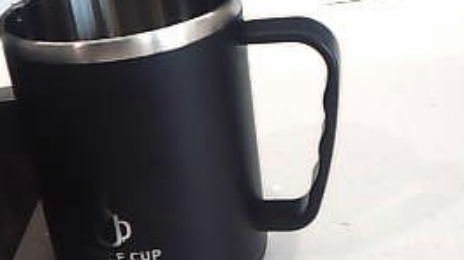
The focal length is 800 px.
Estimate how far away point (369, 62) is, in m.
0.49
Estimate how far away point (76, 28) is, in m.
0.30
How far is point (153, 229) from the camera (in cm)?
26.4
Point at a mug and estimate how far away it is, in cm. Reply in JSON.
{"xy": [141, 146], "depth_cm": 25.1}
